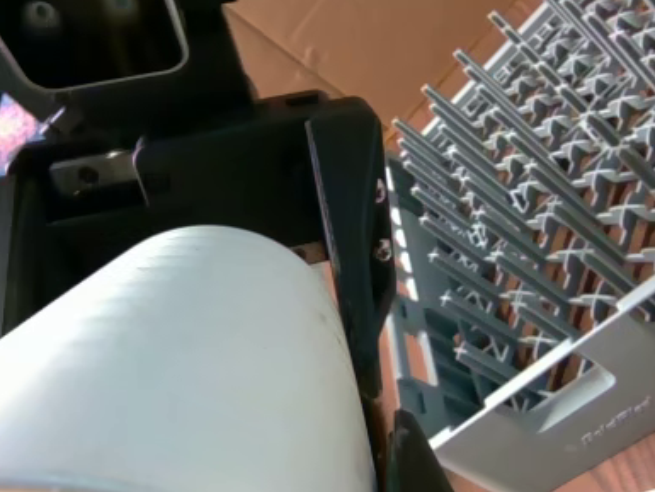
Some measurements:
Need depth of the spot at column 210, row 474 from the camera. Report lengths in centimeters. 6.5cm from the camera.
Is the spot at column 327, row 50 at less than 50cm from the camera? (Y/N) N.
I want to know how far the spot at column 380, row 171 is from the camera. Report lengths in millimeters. The spot at column 380, row 171 sits about 142mm away.
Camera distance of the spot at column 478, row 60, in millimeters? The depth is 724mm.
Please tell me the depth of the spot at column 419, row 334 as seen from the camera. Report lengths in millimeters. 456mm from the camera.
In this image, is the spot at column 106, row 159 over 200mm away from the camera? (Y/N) N.
